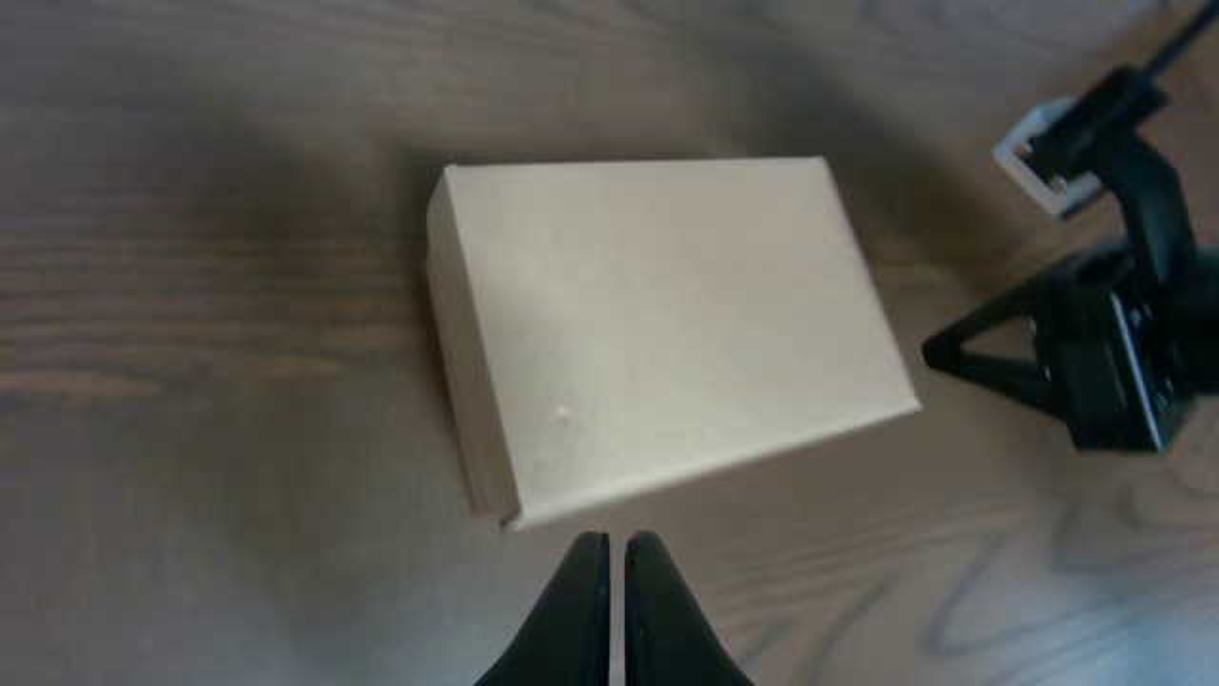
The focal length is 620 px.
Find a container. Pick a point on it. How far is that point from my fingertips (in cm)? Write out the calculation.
Where the fingertips would meet: pixel (608, 563), depth ≈ 9.5 cm
Container: pixel (665, 326), depth ≈ 24.9 cm
Ahead = object depth - fingertip depth = 24.9 - 9.5 = 15.4 cm
Right of the fingertips ≈ 2.1 cm
Down from the fingertips ≈ -4.1 cm
Total distance = √(ahead² + right² + down²) = √(15.4² + 2.1² + (-4.1)²) = 16.1 cm
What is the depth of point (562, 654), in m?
0.059
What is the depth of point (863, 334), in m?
0.288
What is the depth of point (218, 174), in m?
0.303
